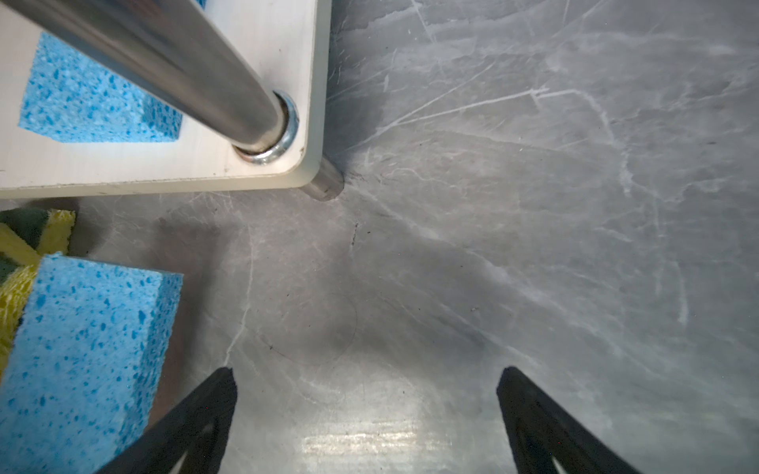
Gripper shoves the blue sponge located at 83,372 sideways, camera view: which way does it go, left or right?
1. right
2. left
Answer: 2
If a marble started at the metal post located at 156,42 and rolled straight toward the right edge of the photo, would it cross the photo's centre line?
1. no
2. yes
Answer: 2
